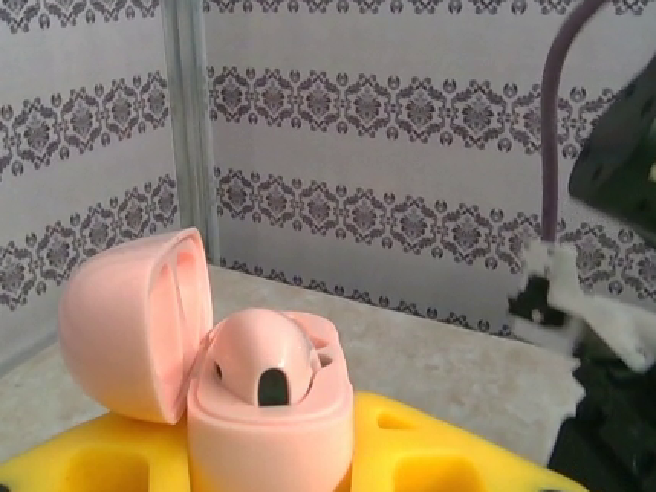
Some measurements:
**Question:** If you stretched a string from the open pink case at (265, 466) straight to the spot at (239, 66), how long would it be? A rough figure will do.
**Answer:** Approx. 27 inches.

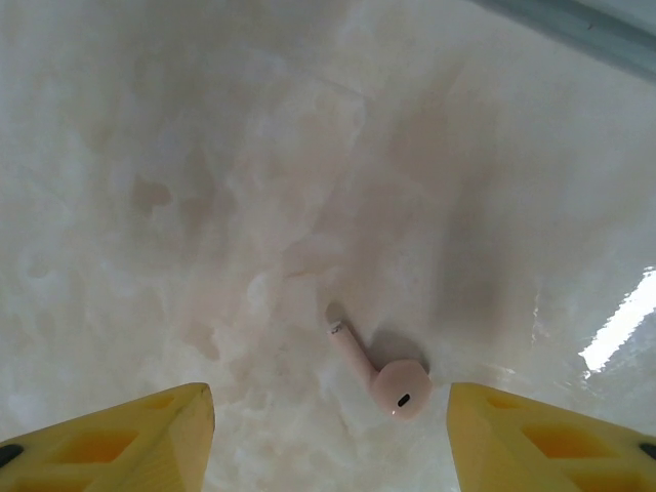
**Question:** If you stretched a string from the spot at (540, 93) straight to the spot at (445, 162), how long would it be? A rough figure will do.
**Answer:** Approx. 1 inch.

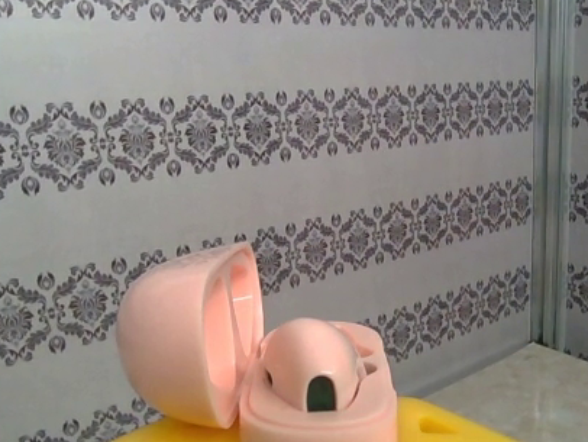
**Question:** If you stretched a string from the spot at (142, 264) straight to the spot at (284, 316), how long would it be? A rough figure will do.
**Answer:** Approx. 7 inches.

